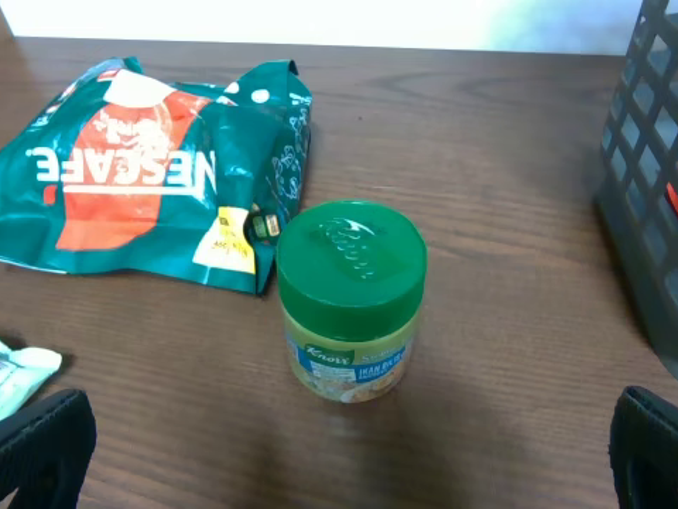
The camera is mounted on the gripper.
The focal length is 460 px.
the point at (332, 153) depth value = 40 centimetres.
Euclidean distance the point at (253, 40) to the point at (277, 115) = 33 centimetres.
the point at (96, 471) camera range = 21 centimetres.
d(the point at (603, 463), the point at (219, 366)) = 20 centimetres.
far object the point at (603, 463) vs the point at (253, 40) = The point at (253, 40).
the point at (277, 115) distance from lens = 32 centimetres.
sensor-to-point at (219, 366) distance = 25 centimetres.
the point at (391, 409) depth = 24 centimetres.
